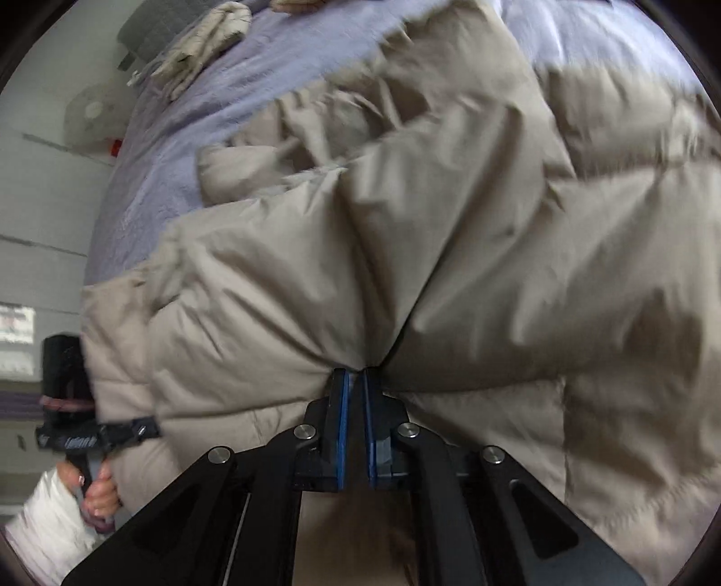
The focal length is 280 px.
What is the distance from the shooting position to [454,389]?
0.362 ft

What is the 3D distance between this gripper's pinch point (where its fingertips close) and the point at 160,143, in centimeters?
59.4

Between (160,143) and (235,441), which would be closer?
(235,441)

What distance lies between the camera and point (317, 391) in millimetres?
120

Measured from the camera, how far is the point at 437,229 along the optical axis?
0.336 ft

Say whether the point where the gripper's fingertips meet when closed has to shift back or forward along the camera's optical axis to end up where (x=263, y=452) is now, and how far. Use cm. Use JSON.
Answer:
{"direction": "back", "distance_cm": 5.8}

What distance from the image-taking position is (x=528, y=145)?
88mm

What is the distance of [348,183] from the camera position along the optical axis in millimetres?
113

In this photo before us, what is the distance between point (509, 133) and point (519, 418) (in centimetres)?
12.1

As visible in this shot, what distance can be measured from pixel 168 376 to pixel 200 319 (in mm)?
41

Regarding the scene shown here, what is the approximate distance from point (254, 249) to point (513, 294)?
0.109 meters

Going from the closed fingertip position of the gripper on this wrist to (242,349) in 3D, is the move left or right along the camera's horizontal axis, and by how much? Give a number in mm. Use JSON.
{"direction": "left", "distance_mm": 50}

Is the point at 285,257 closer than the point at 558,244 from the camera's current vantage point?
No

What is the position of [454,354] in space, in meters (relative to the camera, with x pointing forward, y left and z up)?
(0.104, -0.039, -0.018)

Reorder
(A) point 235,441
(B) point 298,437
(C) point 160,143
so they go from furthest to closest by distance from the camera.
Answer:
1. (C) point 160,143
2. (A) point 235,441
3. (B) point 298,437

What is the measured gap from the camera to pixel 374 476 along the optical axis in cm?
7.1

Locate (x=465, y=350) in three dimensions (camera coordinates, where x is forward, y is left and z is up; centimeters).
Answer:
(10.1, -4.3, -1.6)

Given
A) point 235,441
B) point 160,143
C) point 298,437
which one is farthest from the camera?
point 160,143

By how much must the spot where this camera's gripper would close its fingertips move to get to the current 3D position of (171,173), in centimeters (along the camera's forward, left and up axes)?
(19.7, 28.4, 24.7)

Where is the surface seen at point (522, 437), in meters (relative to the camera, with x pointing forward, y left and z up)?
(0.088, -0.067, -0.050)

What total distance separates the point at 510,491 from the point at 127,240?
565mm

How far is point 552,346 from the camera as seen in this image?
0.087 m

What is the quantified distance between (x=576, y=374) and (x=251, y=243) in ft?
0.498

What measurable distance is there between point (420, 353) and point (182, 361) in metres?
0.113

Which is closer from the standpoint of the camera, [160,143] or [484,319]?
[484,319]

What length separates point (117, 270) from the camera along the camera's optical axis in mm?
362

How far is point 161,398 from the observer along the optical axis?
12.1 cm
